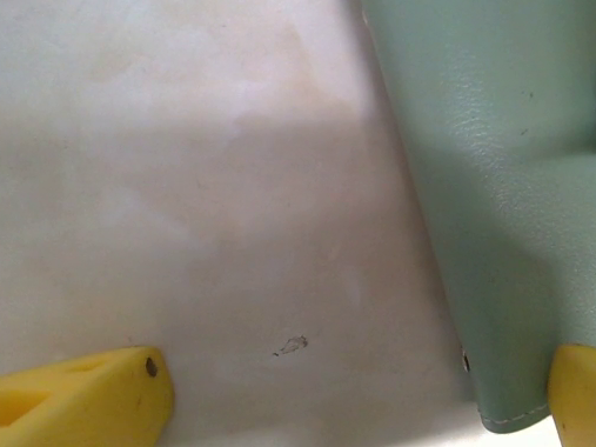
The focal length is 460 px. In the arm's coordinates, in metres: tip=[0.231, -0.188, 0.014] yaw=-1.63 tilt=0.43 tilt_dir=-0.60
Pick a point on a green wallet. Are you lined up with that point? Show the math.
Green wallet: pixel (506, 17)
Spot straight below the gripper: (349, 355)
Gap right in the picture ≈ 0.025 m
Gap up in the picture ≈ 0.067 m
Picture right, in the arm's axes = (cos(yaw), sin(yaw)) = (cos(-1.63), sin(-1.63)) = (-0.059, -0.998)
Picture up, in the arm's axes = (-sin(yaw), cos(yaw)) = (0.998, -0.059)
Move = gap right × picture right + gap up × picture up = 0.025 × (-0.059, -0.998) + 0.067 × (0.998, -0.059) = (0.065, -0.029) m
New position = tip + move = (0.231, -0.188) + (0.065, -0.029) = (0.296, -0.217) m
Length of the move = √(0.065² + (-0.029)²) = 0.071 m
Lined up (within 0.02 m)? 0.071 ≥ 0.02, so no
